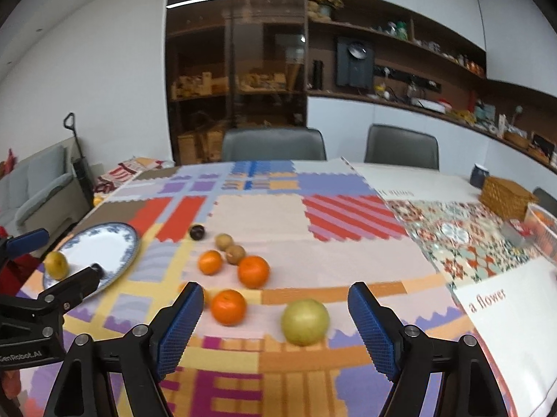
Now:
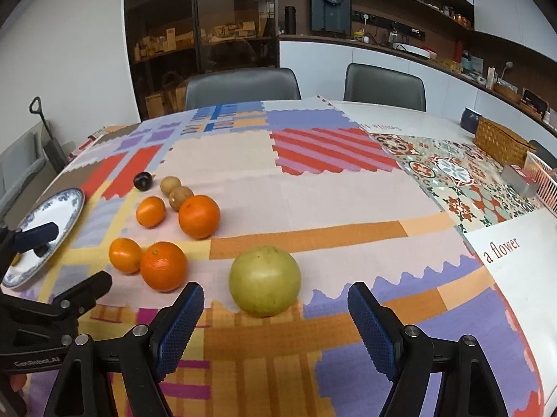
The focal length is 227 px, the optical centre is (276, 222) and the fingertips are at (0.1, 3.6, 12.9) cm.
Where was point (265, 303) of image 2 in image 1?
[306, 336]
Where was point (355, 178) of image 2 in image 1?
[371, 245]
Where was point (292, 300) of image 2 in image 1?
[322, 336]
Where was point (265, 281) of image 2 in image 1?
[307, 321]
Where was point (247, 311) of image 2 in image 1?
[292, 341]
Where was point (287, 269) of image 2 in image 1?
[322, 314]
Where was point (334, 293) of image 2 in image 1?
[350, 332]
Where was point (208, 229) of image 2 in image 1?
[261, 282]
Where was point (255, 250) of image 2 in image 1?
[302, 302]
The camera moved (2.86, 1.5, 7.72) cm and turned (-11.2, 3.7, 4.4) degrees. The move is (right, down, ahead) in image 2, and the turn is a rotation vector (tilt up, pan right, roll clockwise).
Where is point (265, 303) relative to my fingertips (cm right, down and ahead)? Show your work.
Match in image 1: (306, 336)
Lens distortion: too large to triangulate
Depth ≈ 13.1 cm
Right of the camera ≈ -0.6 cm
Down from the camera ≈ 4.9 cm
Offset = (right, down, depth) − fingertips = (-0.6, 4.9, 13.1) − (0.1, 3.6, 12.9) = (-0.7, 1.3, 0.2) cm
Between the fingers? maybe
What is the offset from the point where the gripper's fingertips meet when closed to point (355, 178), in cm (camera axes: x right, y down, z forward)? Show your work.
Match in image 1: (371, 245)
Lens distortion: too large to triangulate
Depth ≈ 27.8 cm
Right of the camera ≈ 10.3 cm
Down from the camera ≈ -5.8 cm
Offset = (right, down, depth) − fingertips = (10.3, -5.8, 27.8) − (0.1, 3.6, 12.9) = (10.2, -9.4, 14.9) cm
Between the fingers? no
